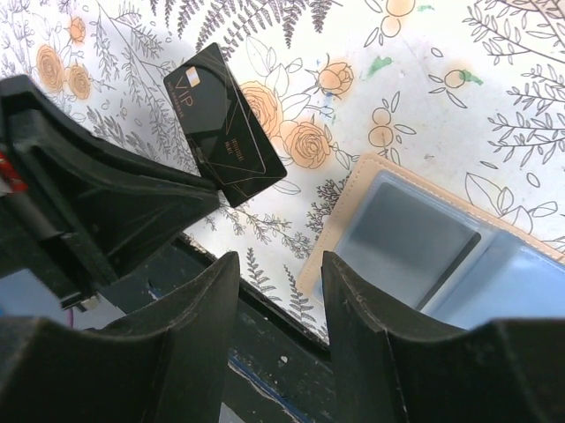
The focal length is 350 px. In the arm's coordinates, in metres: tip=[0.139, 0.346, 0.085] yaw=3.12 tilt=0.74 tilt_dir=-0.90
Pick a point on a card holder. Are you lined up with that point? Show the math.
Card holder: at (446, 257)
Going straight down, the gripper lands at: (334, 220)
Offset right in the image ≈ 0.061 m
Offset up in the image ≈ -0.009 m
Image right, in the arm's axes = (cos(yaw), sin(yaw)) = (cos(3.12), sin(3.12)) = (-1.000, 0.022)
Image up, in the arm's axes = (-sin(yaw), cos(yaw)) = (-0.022, -1.000)
Move = offset right * image right + offset up * image up = 0.061 * (-1.000, 0.022) + (-0.009) * (-0.022, -1.000) = (-0.061, 0.010) m
Goal = tip + move = (0.139, 0.346) + (-0.061, 0.010) = (0.078, 0.356) m
Distance to move = sqrt((-0.061)^2 + 0.010^2) = 0.062 m
Lined up (within 0.02 m)? 0.062 >= 0.02, so no
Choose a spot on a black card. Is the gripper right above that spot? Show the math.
Black card: at (234, 153)
Going straight down, the gripper lands at: (334, 220)
Offset right in the image ≈ -0.074 m
Offset up in the image ≈ 0.032 m
Image right, in the arm's axes = (cos(yaw), sin(yaw)) = (cos(3.12), sin(3.12)) = (-1.000, 0.022)
Image up, in the arm's axes = (-sin(yaw), cos(yaw)) = (-0.022, -1.000)
Move = offset right * image right + offset up * image up = -0.074 * (-1.000, 0.022) + 0.032 * (-0.022, -1.000) = (0.073, -0.034) m
Goal = tip + move = (0.139, 0.346) + (0.073, -0.034) = (0.212, 0.312) m
Distance to move = sqrt(0.073^2 + (-0.034)^2) = 0.081 m
Lined up (within 0.02 m)? 0.081 >= 0.02, so no
